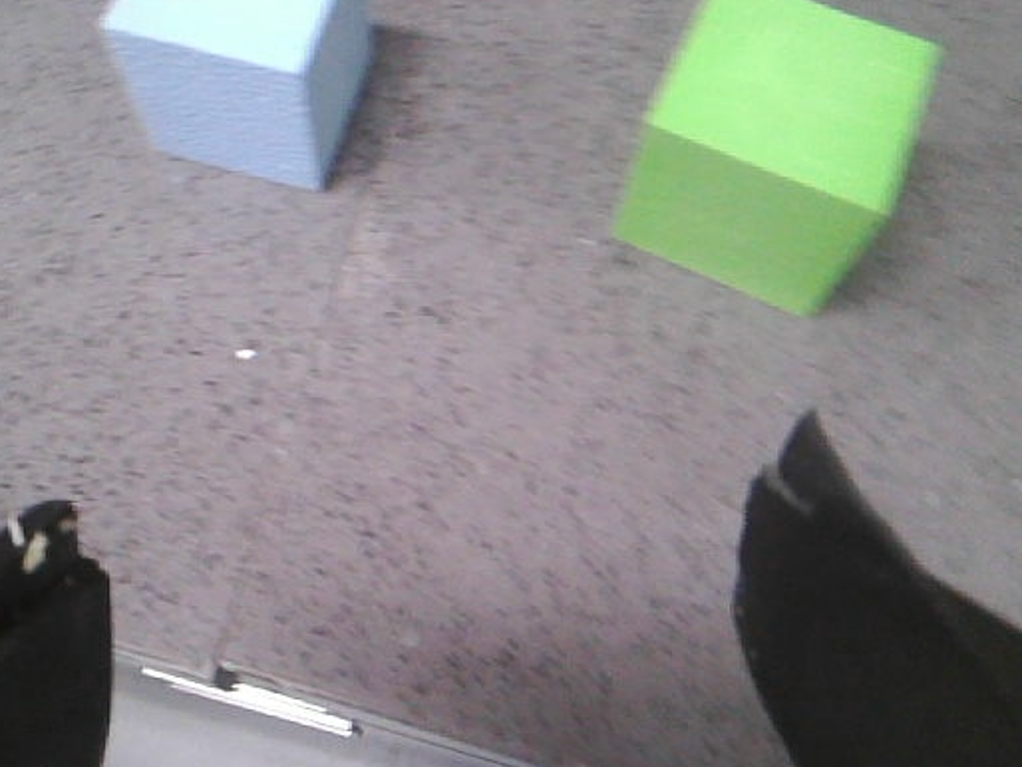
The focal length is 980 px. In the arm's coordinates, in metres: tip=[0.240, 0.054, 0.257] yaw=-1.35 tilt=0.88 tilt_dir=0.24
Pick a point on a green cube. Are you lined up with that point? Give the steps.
Green cube: at (784, 120)
Going straight down, the gripper lands at: (439, 720)
Offset right in the picture ≈ 0.095 m
Offset up in the picture ≈ 0.136 m
Picture right, in the arm's axes = (cos(yaw), sin(yaw)) = (cos(-1.35), sin(-1.35)) = (0.219, -0.976)
Picture up, in the arm's axes = (-sin(yaw), cos(yaw)) = (0.976, 0.219)
Move = offset right × picture right + offset up × picture up = 0.095 × (0.219, -0.976) + 0.136 × (0.976, 0.219) = (0.154, -0.063) m
New position = tip + move = (0.240, 0.054) + (0.154, -0.063) = (0.394, -0.009) m
Length of the move = √(0.154² + (-0.063)²) = 0.166 m
Lined up (within 0.02 m)? 0.166 ≥ 0.02, so no
